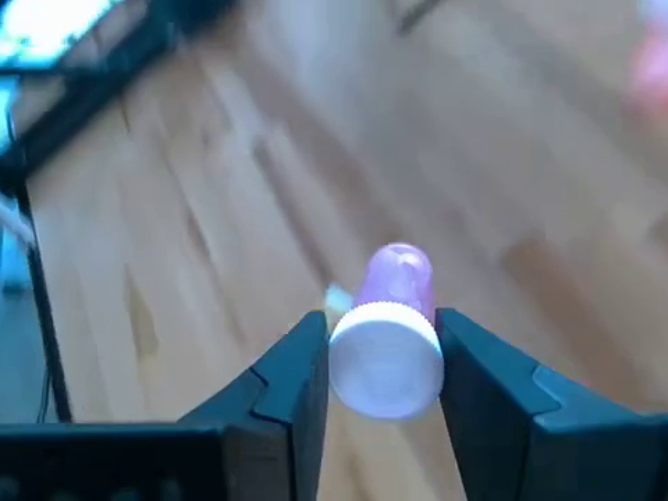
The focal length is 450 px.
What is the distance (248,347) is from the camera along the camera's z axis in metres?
0.414

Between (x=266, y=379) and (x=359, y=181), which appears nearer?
(x=266, y=379)

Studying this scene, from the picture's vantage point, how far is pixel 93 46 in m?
0.657

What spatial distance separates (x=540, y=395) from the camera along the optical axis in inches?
2.54

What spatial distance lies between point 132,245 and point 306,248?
0.225 metres

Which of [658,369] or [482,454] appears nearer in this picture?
[482,454]

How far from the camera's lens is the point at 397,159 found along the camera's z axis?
0.404m

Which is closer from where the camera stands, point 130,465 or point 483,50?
point 130,465

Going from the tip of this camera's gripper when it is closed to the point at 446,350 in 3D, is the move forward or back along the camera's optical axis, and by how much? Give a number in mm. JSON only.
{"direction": "back", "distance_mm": 18}

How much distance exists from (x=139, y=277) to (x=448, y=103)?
36.6cm

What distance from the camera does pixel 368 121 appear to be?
0.428 meters

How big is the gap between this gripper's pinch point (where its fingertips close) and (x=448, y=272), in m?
0.260

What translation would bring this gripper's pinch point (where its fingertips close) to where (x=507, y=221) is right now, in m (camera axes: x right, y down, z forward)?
(0.123, -0.041, 0.239)

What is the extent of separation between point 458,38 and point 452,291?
0.778 feet

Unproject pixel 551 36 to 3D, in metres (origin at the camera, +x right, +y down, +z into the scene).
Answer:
(0.184, -0.181, 0.374)

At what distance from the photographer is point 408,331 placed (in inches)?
3.73

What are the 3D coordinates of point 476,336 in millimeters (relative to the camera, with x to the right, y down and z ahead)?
(28, 17, 88)

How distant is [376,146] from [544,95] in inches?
5.77

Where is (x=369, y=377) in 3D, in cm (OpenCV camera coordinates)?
(0.8, 2.8, 9.8)

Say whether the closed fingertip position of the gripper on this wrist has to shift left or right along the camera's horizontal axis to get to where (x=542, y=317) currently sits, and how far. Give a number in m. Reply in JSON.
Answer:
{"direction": "right", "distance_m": 0.137}

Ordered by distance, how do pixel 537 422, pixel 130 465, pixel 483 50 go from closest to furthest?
pixel 130 465 → pixel 537 422 → pixel 483 50

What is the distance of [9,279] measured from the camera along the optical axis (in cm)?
58.8

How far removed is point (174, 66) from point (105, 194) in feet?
0.603

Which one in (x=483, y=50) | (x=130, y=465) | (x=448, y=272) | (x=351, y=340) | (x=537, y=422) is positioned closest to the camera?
(x=130, y=465)

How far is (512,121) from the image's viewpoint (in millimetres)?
368

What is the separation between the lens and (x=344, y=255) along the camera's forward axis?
0.399 meters
